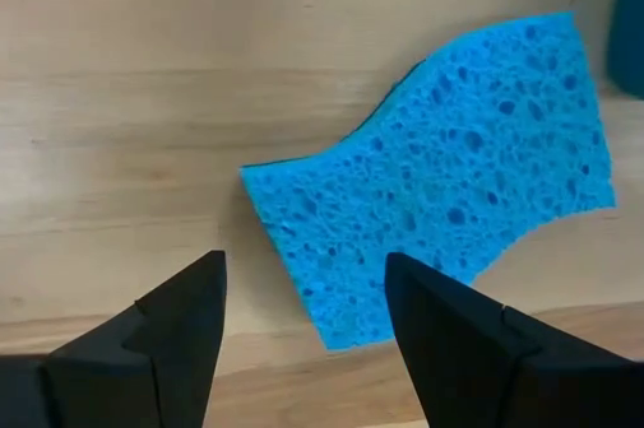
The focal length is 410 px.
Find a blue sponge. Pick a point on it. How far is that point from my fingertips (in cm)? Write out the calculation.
Where the fingertips would meet: pixel (313, 274), depth ~ 11.0 cm
Blue sponge: pixel (445, 242), depth ~ 12.6 cm
Ahead = object depth - fingertip depth = 12.6 - 11.0 = 1.6 cm
Right of the fingertips ~ 4.2 cm
Down from the fingertips ~ -0.7 cm
Total distance = sqrt(ahead**2 + right**2 + down**2) = sqrt(1.6**2 + 4.2**2 + (-0.7)**2) = 4.5 cm
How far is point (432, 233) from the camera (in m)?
0.125
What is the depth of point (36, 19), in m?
0.113
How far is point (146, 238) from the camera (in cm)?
13.1
